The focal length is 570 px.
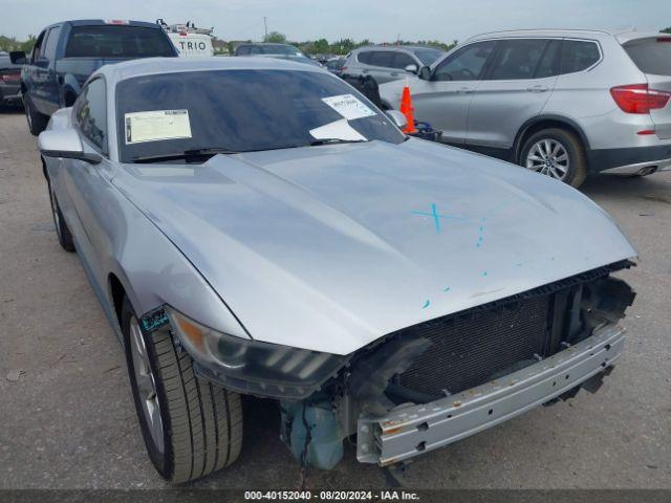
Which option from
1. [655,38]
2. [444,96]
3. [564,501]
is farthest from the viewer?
[444,96]

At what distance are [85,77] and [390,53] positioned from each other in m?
6.44

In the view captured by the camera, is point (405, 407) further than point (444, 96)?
No

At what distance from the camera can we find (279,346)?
5.32 feet

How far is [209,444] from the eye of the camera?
6.57ft

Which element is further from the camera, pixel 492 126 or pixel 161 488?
pixel 492 126

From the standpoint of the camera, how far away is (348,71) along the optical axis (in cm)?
1210

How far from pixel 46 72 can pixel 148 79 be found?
21.7ft

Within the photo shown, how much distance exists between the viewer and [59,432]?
2.50 metres

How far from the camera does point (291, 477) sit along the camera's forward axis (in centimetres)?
223

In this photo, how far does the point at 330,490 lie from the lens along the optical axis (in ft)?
7.08

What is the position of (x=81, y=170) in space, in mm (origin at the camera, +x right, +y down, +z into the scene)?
(-1386, -443, 3135)

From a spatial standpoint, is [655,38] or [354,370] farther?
[655,38]

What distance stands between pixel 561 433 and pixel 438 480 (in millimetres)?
654

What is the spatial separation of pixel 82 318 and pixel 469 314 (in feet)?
8.70

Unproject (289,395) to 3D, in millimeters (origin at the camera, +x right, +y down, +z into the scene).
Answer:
(-130, 412, 1645)

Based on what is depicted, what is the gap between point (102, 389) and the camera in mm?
2814

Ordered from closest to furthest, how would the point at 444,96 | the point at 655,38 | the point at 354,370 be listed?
the point at 354,370 → the point at 655,38 → the point at 444,96

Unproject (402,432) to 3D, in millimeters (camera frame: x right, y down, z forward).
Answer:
(197, 534, 1698)

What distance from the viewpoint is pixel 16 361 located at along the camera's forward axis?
122 inches

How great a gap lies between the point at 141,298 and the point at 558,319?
1.56 meters

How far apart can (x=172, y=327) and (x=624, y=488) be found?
1.78 m

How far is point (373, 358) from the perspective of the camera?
1708 millimetres
